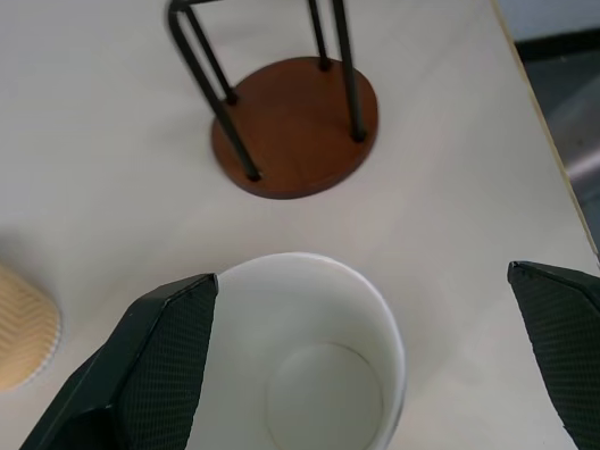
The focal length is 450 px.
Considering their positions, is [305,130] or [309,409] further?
[305,130]

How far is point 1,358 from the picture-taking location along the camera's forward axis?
0.21 metres

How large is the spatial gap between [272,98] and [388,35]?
0.09 meters

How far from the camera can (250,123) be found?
0.28m

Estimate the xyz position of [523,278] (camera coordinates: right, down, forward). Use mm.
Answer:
(49, 12, 97)

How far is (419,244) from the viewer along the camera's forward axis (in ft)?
0.76

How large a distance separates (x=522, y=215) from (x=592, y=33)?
0.93 m

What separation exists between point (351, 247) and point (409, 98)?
103 millimetres

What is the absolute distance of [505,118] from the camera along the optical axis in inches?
10.03

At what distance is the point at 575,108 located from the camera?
0.39 metres

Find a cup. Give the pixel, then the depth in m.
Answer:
(310,380), 0.212 m

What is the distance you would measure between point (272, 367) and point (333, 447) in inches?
1.75

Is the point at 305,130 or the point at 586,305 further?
the point at 305,130

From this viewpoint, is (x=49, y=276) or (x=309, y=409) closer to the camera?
(x=309, y=409)

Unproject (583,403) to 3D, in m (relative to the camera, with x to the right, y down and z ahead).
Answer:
(0.048, 0.031, 0.075)

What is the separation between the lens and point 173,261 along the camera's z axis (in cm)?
25.3

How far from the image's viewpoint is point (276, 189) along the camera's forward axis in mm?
254

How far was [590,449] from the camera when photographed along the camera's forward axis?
7.3 centimetres
